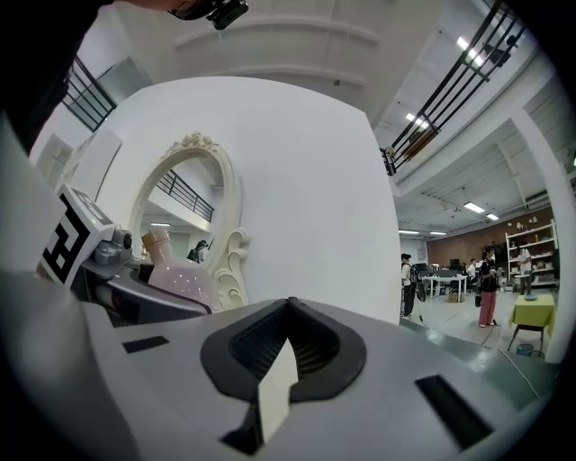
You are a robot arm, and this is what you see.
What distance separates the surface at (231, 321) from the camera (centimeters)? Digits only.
6.4
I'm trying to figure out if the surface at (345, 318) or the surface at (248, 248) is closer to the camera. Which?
surface at (345, 318)
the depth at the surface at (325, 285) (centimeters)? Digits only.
40.1
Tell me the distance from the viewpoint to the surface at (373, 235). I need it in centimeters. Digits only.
44.7
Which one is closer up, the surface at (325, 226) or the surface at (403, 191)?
surface at (325, 226)
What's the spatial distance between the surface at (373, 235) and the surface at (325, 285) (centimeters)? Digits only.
25.4
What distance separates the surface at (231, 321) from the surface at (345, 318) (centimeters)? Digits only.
6.6
